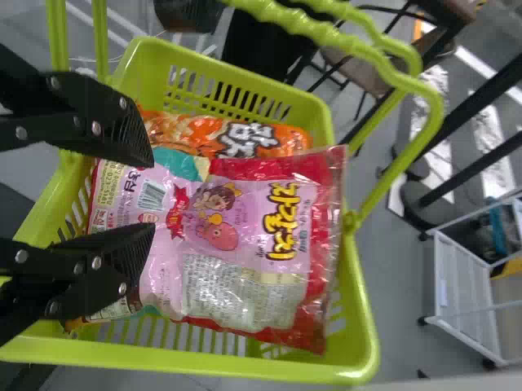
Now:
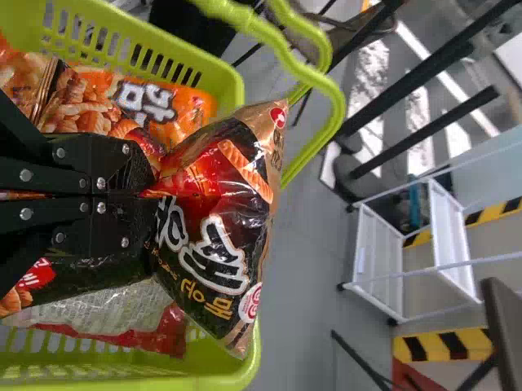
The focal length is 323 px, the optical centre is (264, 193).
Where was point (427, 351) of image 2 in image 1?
out of view
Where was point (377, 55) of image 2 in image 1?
[435, 79]
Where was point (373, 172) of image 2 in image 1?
[444, 197]
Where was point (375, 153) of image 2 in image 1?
[445, 178]
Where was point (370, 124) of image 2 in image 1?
[436, 148]
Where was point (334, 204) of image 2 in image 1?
[406, 233]
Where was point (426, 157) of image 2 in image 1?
[504, 178]
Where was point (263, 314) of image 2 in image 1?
hidden
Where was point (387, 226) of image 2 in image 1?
[468, 255]
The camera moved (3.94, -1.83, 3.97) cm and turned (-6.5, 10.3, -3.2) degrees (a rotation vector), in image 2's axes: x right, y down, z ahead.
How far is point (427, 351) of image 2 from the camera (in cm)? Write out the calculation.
Match in image 1: out of view, so can't triangulate
Depth ≈ 145.8 cm
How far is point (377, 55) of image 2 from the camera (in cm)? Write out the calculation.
Match in image 1: (435, 79)
Lens distortion: small
Without the rotation = (435, 79) rotated by (6.5, -10.3, 3.2) degrees = (379, 55)
Parallax in x = 379 − 377 = 2 px, too small to triangulate
Depth ≈ 333.3 cm
